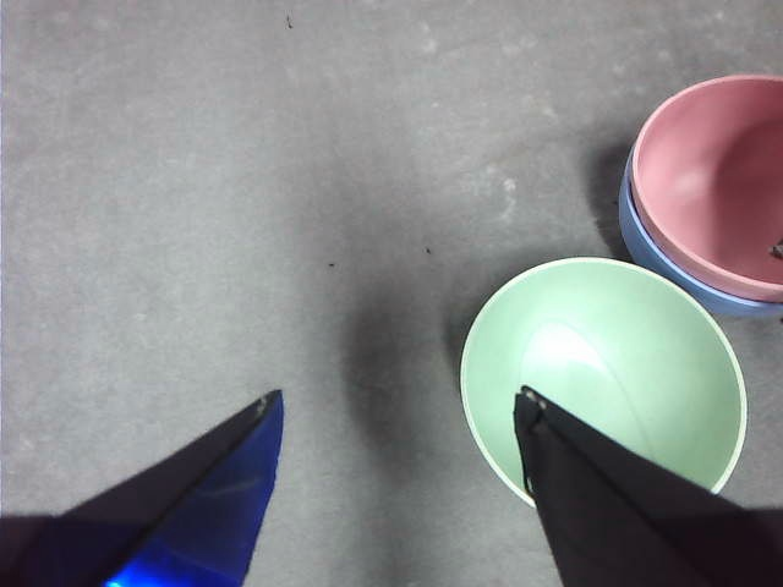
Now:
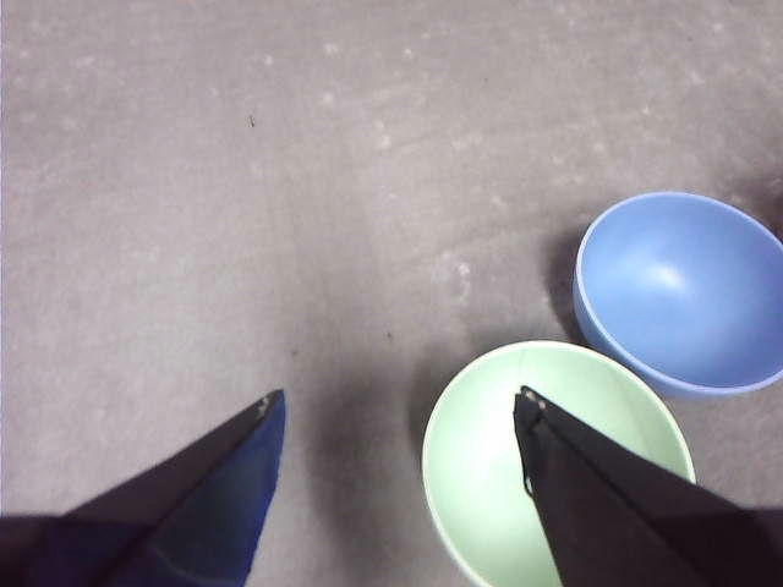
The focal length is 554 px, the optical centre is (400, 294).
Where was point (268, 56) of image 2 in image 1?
out of view
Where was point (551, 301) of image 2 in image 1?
[601, 219]
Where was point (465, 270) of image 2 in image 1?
[511, 186]
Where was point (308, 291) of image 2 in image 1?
[347, 203]
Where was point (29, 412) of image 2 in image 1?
[73, 313]
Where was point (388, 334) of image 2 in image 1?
[427, 249]
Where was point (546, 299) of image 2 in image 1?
[596, 216]
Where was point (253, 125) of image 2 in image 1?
[291, 26]
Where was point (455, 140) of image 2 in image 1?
[506, 44]
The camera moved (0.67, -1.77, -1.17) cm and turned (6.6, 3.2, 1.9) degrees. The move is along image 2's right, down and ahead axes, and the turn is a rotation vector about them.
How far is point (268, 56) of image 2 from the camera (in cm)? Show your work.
Same point in image 1: out of view, so can't triangulate
Depth ≈ 60.2 cm
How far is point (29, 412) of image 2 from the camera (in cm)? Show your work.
Same point in image 1: (73, 313)
Lens distortion: small
With the camera's turn undone = (73, 313) rotated by (-6.6, -3.2, -1.9) degrees = (27, 391)
Parallax in y = 391 - 412 = -21 px
Pixels from centre = 391 - 294 = 97 px
Depth = (focal length * move down - pixels from centre * move ahead) / parallax = (554 * (-1.77) - 97 * (-1.17)) / (-21) = (-980.58 - (-113.49)) / (-21) = -867.09 / (-21) = 41.3 cm
